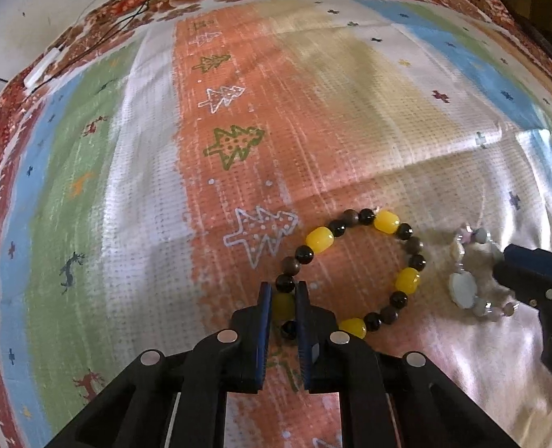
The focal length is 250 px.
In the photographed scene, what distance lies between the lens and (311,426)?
9.2 cm

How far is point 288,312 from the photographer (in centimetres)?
11.8

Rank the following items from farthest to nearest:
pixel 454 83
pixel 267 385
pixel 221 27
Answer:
pixel 221 27
pixel 454 83
pixel 267 385

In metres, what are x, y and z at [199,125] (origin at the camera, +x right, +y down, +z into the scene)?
(-0.060, -0.077, 0.178)

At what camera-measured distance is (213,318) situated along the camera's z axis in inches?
4.73

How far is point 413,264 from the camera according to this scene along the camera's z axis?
0.120 metres

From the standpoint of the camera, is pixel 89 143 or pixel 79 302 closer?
pixel 79 302

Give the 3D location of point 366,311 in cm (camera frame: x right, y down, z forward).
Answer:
(4.6, 4.5, 11.5)

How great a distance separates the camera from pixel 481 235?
4.64 inches

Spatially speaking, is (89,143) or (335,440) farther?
(89,143)

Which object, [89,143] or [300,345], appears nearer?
[300,345]

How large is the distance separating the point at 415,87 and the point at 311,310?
21.5cm

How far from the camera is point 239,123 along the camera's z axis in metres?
0.175

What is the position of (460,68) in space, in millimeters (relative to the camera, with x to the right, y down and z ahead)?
(225, -196, 197)

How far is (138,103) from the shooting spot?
0.204 metres

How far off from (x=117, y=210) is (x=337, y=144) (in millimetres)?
160

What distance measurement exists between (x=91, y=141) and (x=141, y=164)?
9.4cm

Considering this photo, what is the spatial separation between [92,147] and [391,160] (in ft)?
0.854

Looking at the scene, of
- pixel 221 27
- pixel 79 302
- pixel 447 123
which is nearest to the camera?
pixel 79 302

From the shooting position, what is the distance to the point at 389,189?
0.461 ft

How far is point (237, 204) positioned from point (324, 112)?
0.314ft

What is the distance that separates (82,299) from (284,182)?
159 millimetres

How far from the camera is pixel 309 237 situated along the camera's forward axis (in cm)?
13.0
